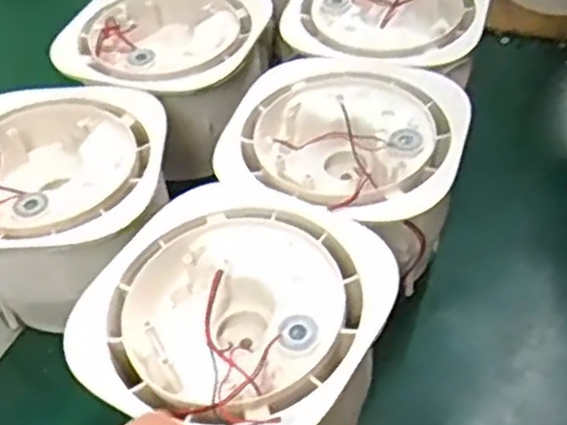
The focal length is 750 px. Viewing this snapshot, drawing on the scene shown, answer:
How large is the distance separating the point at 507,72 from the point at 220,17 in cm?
25.5

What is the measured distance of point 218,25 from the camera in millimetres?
561

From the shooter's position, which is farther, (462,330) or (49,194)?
(462,330)

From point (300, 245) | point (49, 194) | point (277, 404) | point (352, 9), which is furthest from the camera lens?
point (352, 9)

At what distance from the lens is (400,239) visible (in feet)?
1.406

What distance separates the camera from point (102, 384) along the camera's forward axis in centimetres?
33.9

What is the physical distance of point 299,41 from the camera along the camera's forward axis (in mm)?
526

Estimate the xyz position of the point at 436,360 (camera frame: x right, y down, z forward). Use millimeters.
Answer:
(95, 92, 461)

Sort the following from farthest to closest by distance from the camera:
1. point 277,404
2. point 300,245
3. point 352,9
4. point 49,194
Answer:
1. point 352,9
2. point 49,194
3. point 300,245
4. point 277,404

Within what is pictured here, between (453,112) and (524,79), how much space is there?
0.224 m

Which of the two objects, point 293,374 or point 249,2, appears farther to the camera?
point 249,2

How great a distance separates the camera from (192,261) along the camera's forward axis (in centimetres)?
38.9

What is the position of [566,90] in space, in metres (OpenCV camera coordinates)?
(0.236, -0.102, 0.621)

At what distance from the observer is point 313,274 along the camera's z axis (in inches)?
14.53

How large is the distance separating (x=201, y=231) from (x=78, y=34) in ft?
0.779

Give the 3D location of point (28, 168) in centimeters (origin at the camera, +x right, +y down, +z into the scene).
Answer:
(-16.4, -2.8, 49.1)

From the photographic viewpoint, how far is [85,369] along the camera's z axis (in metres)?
0.346

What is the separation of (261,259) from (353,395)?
0.082m

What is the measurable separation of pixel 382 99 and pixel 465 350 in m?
0.167

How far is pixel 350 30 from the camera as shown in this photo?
21.12 inches

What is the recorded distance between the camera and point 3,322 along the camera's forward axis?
48.4cm

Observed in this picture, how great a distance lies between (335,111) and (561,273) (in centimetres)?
21.6

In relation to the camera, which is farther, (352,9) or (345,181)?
(352,9)
